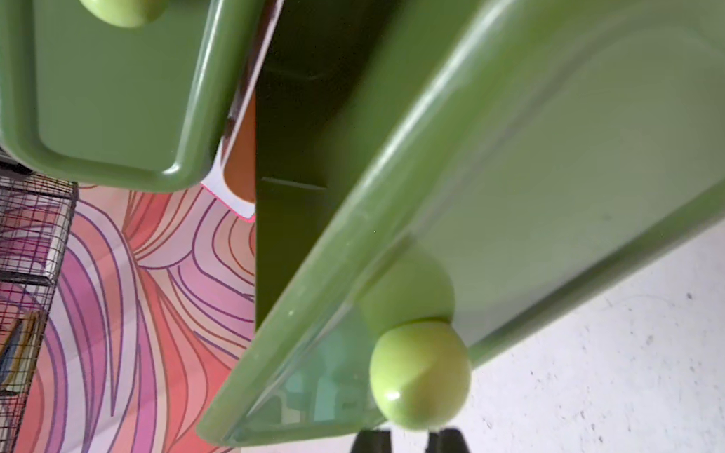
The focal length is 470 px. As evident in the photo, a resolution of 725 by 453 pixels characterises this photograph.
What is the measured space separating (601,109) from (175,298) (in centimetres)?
79.6

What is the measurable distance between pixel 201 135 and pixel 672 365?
0.188 metres

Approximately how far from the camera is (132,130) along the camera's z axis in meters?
0.179

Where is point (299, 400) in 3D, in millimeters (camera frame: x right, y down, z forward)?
(-14, 38, 117)

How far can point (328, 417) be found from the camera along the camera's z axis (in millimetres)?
135

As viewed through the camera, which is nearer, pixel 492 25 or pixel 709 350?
pixel 492 25

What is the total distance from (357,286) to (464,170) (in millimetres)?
26

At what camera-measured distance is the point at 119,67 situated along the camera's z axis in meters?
0.159

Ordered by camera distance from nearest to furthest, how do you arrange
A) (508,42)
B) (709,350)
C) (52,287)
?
(508,42) < (709,350) < (52,287)

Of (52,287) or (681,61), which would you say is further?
(52,287)

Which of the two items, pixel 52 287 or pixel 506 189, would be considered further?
pixel 52 287

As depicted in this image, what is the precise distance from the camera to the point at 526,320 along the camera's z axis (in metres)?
0.098

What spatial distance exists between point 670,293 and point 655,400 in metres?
0.036

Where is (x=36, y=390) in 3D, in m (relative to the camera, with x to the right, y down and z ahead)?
(-0.419, 0.196, 0.693)

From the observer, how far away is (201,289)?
792 mm

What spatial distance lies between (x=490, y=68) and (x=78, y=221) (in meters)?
0.816

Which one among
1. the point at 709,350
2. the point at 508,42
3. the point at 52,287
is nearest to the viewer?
the point at 508,42

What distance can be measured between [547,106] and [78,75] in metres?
0.160

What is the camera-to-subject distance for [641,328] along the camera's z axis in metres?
0.172

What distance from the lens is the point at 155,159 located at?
191 mm

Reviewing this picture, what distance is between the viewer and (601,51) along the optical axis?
0.144 ft

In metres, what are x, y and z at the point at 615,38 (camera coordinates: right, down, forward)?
(0.025, -0.017, 0.043)

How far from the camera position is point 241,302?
811mm
